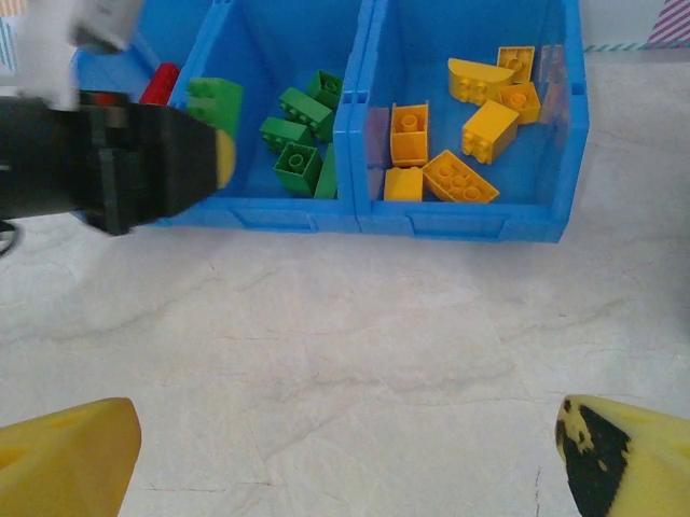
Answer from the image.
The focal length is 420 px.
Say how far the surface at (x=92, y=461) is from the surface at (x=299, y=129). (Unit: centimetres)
37.3
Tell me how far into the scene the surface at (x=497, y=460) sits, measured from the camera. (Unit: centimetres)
28.8
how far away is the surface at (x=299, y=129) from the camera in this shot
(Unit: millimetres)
413
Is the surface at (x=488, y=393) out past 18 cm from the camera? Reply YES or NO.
YES.
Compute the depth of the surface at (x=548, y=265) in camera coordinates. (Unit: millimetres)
337
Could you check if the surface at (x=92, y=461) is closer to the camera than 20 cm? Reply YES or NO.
YES.
